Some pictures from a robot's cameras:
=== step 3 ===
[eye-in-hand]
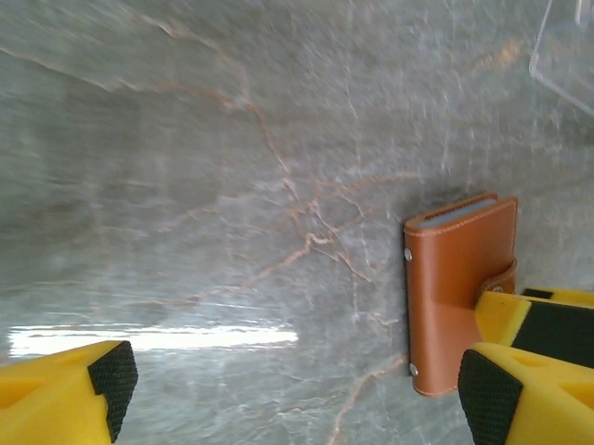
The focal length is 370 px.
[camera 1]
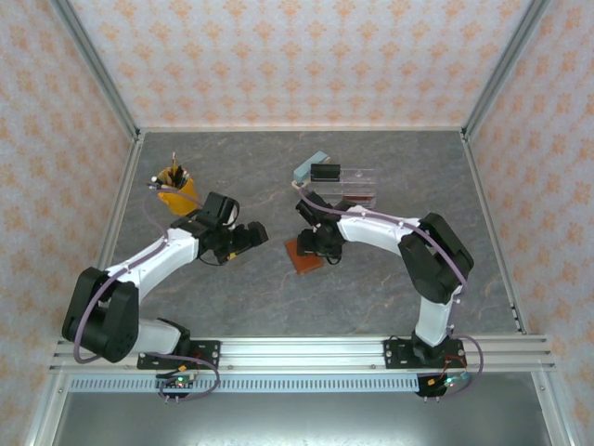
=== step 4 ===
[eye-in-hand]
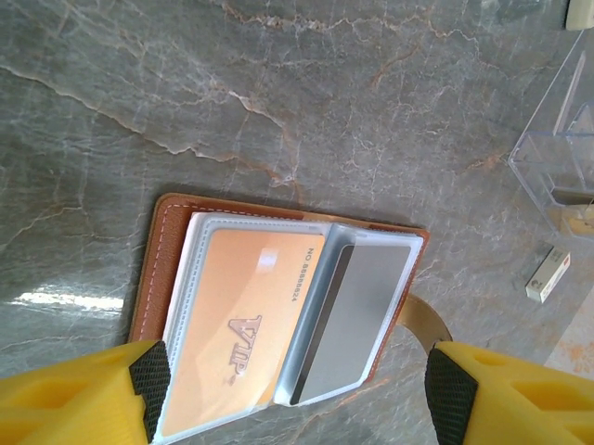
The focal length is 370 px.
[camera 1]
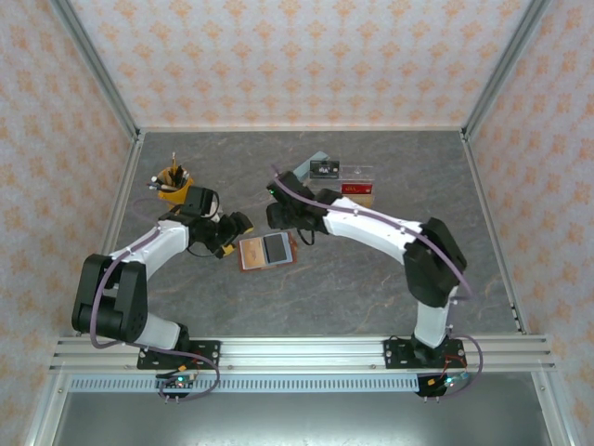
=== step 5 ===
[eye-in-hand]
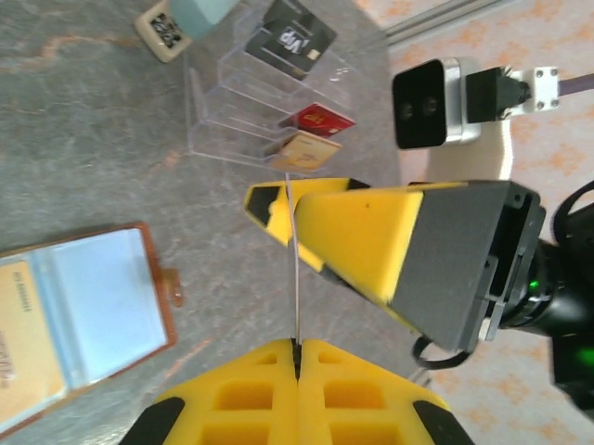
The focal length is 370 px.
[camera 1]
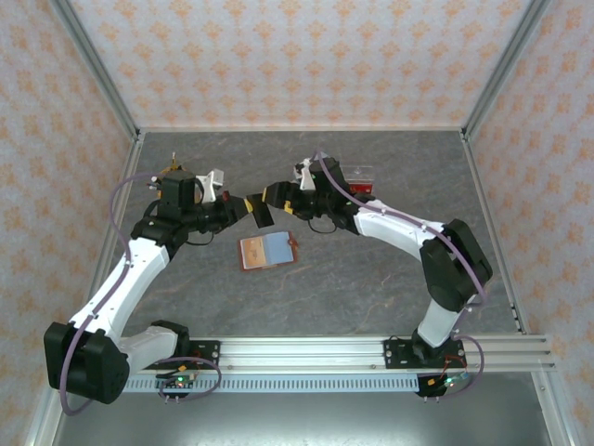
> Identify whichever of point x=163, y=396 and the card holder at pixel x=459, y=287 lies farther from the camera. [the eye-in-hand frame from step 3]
card holder at pixel x=459, y=287
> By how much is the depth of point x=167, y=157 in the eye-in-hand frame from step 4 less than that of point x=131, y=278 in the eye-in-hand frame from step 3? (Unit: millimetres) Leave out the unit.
24
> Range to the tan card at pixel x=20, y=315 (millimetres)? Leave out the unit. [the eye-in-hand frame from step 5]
216
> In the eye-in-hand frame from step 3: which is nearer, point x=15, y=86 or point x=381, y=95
point x=15, y=86
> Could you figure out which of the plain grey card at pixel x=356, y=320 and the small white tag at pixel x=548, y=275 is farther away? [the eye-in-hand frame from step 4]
small white tag
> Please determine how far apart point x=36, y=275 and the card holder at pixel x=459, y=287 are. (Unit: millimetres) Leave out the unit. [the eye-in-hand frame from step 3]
193
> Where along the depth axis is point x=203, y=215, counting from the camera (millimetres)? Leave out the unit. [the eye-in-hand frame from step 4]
117
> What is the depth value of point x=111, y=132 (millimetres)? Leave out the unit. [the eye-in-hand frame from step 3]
120
